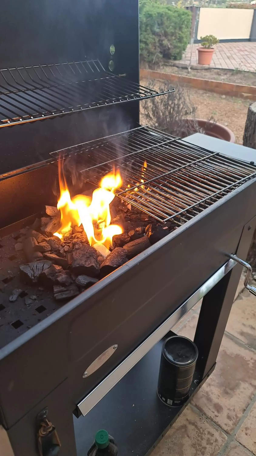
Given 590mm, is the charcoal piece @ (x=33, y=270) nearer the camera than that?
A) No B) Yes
A)

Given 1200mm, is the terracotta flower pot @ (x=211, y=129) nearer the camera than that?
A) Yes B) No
B)

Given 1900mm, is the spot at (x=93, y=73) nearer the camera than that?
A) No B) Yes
B)

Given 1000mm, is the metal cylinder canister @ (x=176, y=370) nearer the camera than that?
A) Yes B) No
B)

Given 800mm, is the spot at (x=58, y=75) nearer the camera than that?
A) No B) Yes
A)

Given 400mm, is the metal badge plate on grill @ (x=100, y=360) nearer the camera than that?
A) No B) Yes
A)

